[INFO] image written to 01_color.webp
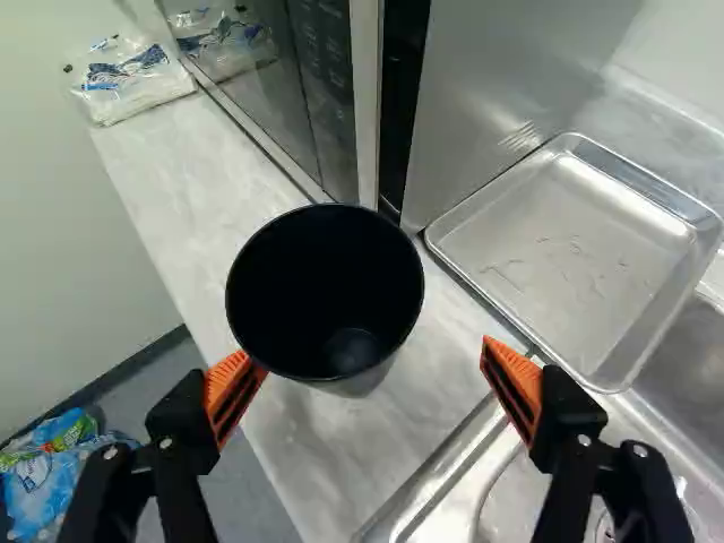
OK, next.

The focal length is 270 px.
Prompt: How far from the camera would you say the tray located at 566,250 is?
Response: 328 mm

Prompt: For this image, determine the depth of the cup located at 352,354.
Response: 259 mm

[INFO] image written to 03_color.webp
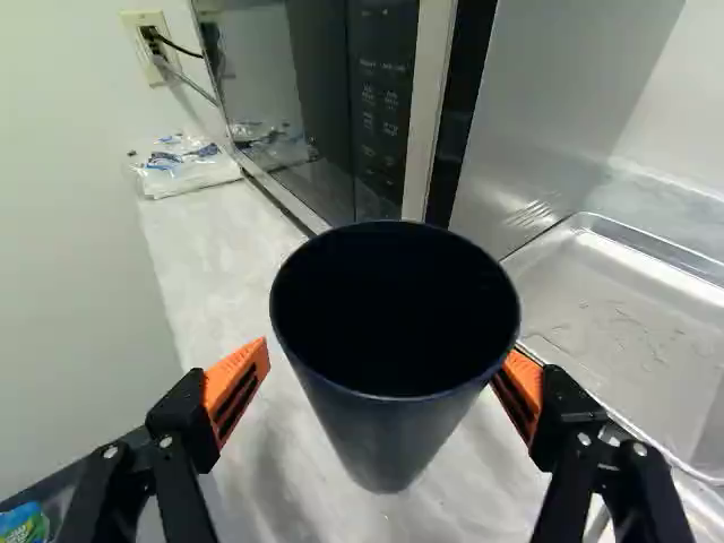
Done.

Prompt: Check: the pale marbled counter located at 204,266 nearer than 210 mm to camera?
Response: no

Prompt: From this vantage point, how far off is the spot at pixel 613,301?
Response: 318 mm

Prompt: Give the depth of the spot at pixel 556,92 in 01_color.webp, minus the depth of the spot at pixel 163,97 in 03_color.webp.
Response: -238 mm

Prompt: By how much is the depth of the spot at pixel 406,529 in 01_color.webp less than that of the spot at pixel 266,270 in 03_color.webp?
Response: 154 mm

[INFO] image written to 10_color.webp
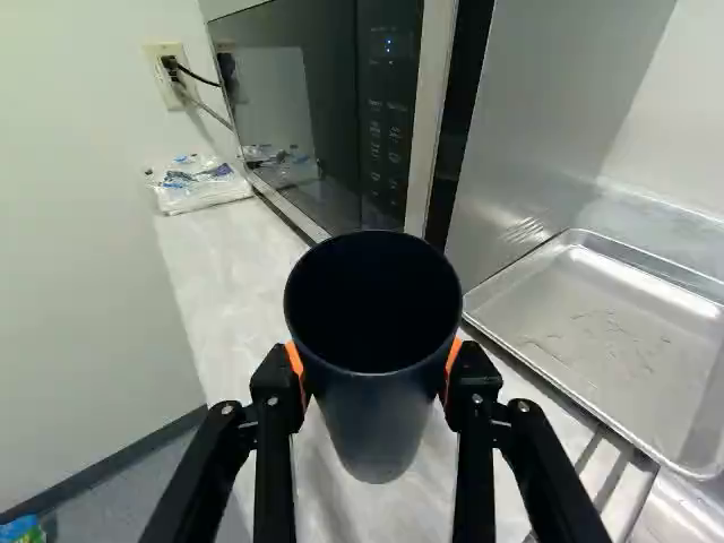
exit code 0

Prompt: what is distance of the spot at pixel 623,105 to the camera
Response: 323 mm

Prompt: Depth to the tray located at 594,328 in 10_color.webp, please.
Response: 315 mm

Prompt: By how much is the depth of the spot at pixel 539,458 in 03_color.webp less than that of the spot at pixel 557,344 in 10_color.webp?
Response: 179 mm

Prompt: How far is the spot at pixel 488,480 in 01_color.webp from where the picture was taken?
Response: 222 mm

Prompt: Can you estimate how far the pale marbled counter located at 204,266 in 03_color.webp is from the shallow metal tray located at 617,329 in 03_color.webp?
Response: 506 mm

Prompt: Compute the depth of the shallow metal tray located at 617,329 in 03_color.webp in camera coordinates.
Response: 287 mm

